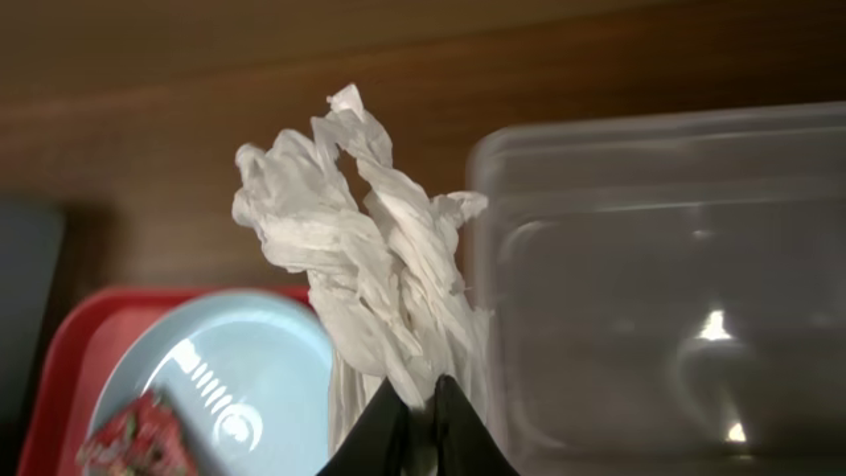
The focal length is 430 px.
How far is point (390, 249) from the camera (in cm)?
10.4
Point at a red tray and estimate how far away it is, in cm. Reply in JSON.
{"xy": [119, 312], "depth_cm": 31.6}
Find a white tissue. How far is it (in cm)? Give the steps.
Pixel: (406, 328)
Edges: (322, 118), (434, 387)
Span in pixels = sqrt((434 - 322)**2 + (387 - 118)**2) = 291 px
Real span ~ 6.8 cm
Distance = focal length * real span / span in pixels = 430 * 6.8 / 291 = 10.0 cm
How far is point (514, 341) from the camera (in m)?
0.28
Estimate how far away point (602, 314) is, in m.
0.28
